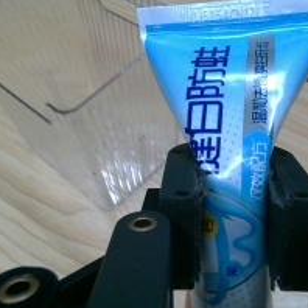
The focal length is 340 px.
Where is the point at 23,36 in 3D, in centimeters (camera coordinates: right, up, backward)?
(-8.6, 7.9, -24.3)

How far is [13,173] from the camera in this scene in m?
0.281

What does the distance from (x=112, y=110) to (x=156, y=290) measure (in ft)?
0.477

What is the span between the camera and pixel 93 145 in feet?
0.637

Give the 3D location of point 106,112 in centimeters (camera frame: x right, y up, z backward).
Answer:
(-2.5, 2.2, -18.8)

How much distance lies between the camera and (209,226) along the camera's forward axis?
0.087 metres

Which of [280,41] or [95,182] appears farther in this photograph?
[95,182]

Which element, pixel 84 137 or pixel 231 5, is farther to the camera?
pixel 84 137

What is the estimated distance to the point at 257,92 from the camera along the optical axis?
3.43 inches

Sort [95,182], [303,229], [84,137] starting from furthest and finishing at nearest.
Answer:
[95,182] > [84,137] > [303,229]

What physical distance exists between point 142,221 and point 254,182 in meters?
0.031

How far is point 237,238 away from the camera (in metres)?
0.085

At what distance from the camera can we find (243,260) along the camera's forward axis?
0.281 feet

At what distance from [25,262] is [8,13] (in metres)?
0.161

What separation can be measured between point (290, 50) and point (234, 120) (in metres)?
0.024

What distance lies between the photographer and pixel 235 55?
9.0 centimetres

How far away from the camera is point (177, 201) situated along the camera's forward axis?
0.075 m

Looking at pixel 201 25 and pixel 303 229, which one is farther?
pixel 201 25

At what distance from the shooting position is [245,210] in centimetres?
8.5

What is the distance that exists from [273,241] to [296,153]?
208 mm

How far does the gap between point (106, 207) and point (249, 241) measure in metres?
0.173

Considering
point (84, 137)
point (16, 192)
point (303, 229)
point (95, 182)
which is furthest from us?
point (16, 192)

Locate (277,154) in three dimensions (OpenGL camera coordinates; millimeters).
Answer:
(36, 0, -93)
